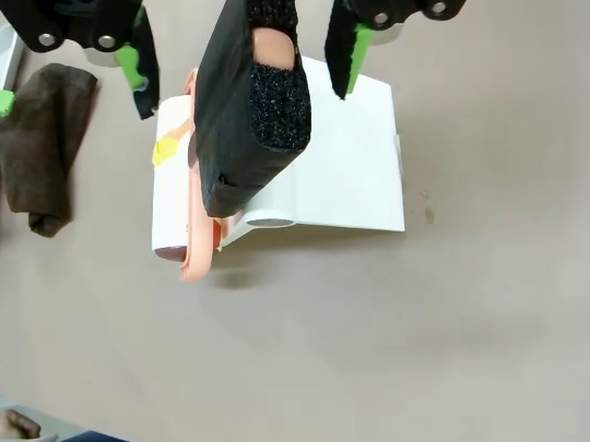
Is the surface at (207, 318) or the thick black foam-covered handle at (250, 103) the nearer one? The thick black foam-covered handle at (250, 103).
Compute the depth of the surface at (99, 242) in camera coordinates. 318 mm.
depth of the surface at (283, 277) 266 mm.
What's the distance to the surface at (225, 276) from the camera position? 278 mm.
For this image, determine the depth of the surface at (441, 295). 233 mm.
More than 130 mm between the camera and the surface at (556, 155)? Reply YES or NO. YES.
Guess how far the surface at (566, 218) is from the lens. 216 mm.
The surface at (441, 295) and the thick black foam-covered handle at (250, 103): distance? 180 mm.
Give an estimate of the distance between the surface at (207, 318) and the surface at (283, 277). 65 mm.
